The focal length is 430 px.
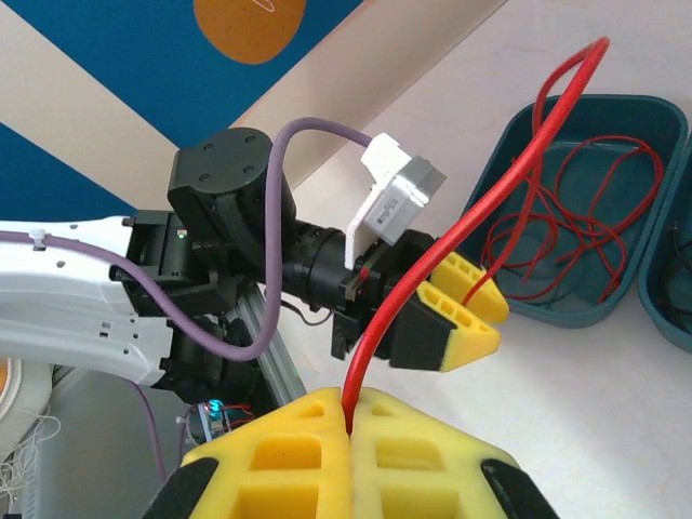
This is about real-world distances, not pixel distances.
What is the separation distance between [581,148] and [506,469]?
513mm

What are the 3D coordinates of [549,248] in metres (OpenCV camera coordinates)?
(0.219, -0.012, 0.449)

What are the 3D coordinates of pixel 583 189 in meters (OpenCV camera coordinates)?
(0.260, -0.076, 0.459)

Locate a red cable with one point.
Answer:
[476, 205]

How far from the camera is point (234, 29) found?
1.920 ft

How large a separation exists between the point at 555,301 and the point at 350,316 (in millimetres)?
259

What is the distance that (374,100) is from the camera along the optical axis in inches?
29.73

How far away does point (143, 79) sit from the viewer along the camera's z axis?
571 mm

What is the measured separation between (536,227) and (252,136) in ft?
1.117

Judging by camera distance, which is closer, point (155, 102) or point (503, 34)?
point (155, 102)

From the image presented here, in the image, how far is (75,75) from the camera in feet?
1.749

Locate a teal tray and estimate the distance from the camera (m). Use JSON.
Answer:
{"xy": [638, 103], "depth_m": 0.411}

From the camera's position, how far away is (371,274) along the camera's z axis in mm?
258

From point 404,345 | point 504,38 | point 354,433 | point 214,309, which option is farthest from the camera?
point 504,38

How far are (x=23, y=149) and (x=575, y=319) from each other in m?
0.684

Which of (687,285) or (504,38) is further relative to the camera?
(504,38)

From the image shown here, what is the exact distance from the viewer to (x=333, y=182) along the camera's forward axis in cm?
67.7

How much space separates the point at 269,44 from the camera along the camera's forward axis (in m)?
0.619

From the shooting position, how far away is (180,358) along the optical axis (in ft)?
1.455
